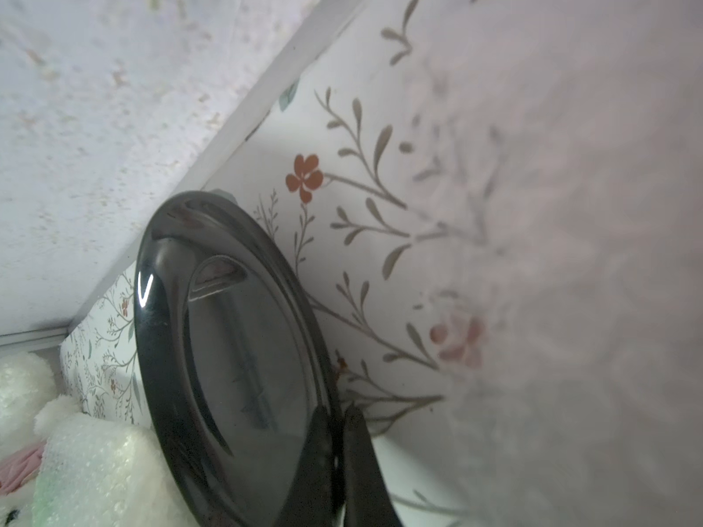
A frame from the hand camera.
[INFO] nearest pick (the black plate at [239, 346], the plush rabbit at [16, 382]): the black plate
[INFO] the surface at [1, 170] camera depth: 6.6 inches
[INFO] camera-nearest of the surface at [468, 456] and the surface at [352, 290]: the surface at [468, 456]
